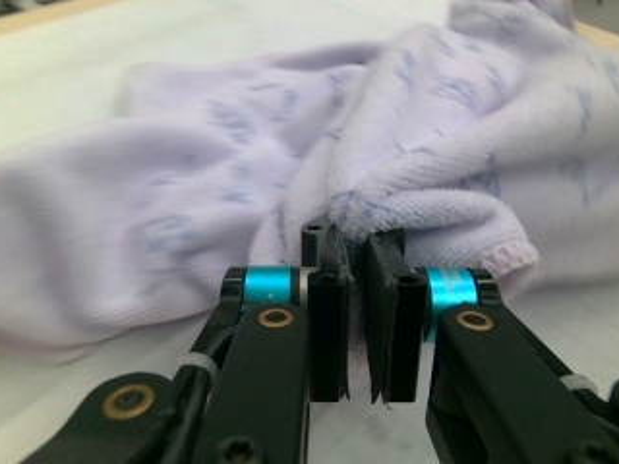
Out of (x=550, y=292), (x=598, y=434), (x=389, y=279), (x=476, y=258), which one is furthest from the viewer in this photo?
(x=550, y=292)

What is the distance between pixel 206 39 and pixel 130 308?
238 mm

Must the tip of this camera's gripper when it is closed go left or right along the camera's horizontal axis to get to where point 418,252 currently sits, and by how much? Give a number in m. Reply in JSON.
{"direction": "right", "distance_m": 0.020}

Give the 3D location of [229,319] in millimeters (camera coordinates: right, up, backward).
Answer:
(-15, -17, -80)

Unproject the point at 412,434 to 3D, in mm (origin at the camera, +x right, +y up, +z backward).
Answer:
(36, -70, -145)

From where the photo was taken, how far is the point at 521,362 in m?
0.062

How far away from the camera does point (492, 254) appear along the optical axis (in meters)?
0.106

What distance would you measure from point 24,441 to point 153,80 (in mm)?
190

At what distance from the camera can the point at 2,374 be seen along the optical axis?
14.5 centimetres

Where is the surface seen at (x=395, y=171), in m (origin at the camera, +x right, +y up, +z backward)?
(0.024, 0.017, -0.116)

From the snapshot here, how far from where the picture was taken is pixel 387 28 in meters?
0.347

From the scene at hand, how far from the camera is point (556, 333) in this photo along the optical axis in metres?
0.175

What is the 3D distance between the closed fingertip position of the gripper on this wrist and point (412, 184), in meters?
0.029

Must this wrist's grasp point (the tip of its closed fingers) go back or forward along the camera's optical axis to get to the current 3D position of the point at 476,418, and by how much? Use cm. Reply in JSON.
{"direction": "back", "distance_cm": 5.4}

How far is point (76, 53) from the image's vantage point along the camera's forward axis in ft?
0.921

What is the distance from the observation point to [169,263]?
14.2cm

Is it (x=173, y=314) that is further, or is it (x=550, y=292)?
(x=550, y=292)

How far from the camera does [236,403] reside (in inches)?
2.13

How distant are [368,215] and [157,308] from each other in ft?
0.266

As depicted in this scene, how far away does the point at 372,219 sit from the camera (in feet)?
0.346

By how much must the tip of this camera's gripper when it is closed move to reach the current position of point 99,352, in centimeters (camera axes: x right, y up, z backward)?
(-8.6, -3.7, -3.9)

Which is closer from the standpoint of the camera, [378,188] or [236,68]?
[378,188]

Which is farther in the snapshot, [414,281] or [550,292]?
[550,292]

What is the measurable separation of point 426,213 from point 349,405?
7.9 cm

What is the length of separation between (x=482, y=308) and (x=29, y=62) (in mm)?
313

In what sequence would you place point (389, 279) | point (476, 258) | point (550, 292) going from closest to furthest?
point (389, 279) < point (476, 258) < point (550, 292)
